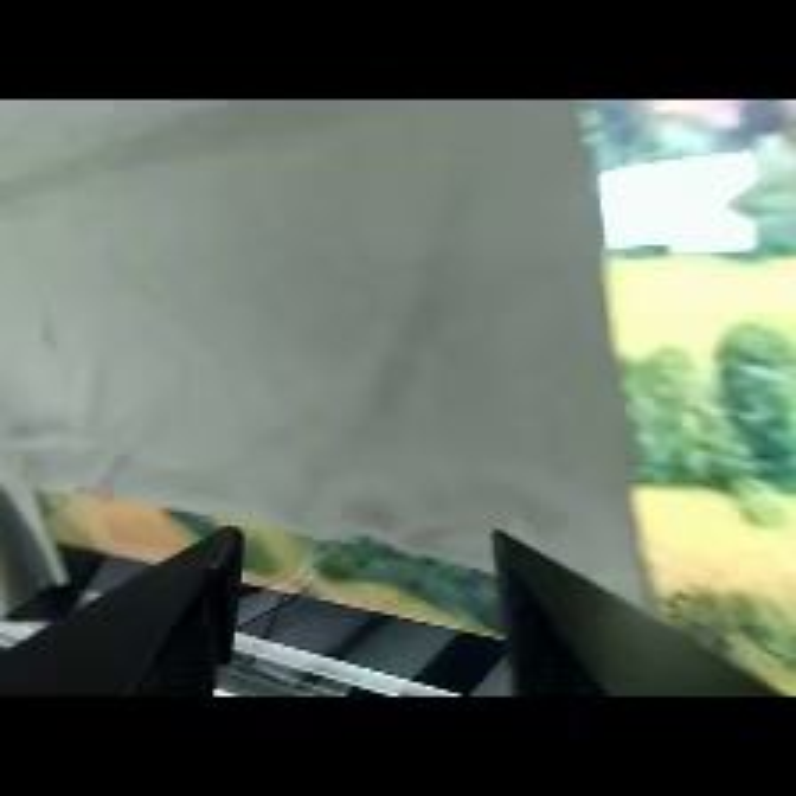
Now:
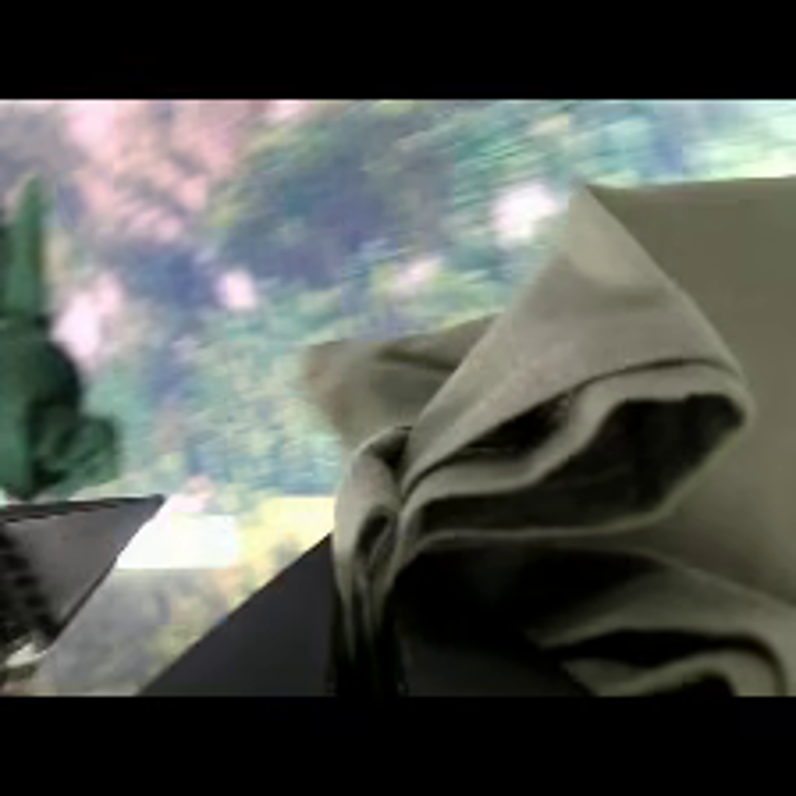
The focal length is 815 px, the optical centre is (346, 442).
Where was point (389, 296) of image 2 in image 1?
out of view
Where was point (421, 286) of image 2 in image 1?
out of view
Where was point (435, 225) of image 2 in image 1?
out of view
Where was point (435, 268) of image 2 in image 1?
out of view
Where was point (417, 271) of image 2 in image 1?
out of view
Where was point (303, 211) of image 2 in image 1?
out of view
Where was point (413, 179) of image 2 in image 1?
out of view
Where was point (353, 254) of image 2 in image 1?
out of view
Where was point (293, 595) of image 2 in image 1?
on the gripper
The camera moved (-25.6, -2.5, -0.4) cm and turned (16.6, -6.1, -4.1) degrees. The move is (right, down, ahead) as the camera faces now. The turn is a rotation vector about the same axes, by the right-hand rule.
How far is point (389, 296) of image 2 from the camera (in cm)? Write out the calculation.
Same point in image 1: out of view, so can't triangulate
Depth ≈ 52.6 cm
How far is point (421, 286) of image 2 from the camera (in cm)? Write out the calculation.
Same point in image 1: out of view, so can't triangulate
Depth ≈ 50.7 cm
